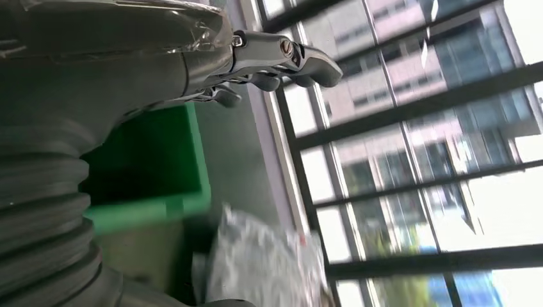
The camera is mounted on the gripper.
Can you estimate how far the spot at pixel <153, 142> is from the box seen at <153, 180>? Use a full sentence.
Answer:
The segment joining the box seen at <153, 180> and the spot at pixel <153, 142> has a length of 44 millimeters.
